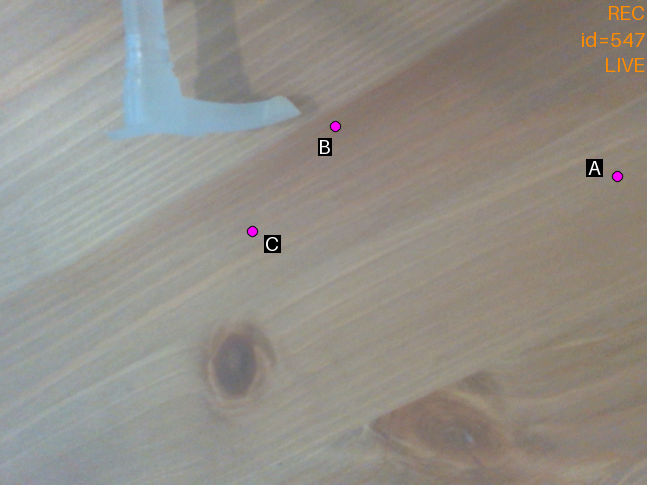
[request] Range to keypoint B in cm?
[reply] About 15.5 centimeters
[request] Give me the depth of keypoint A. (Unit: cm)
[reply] About 15.1 centimeters
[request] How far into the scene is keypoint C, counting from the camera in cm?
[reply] About 16.4 centimeters
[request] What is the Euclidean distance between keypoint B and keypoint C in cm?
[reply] About 3.6 centimeters
